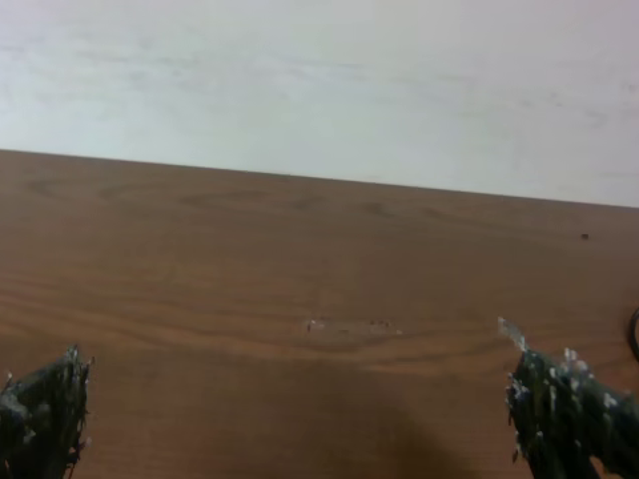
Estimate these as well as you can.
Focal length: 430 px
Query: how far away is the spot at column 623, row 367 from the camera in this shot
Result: 0.362 meters
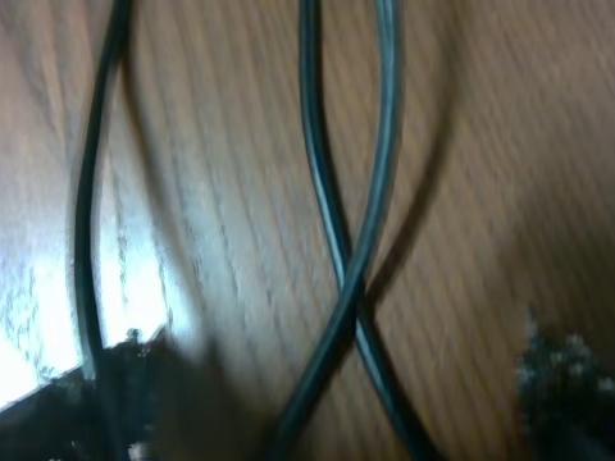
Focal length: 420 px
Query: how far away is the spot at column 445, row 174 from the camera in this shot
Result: 0.106 meters
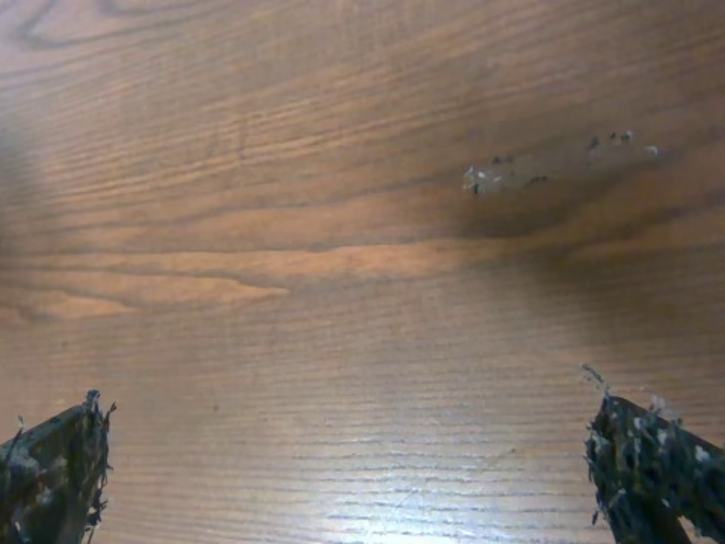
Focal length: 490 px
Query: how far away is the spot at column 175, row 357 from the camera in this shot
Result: 0.276 meters
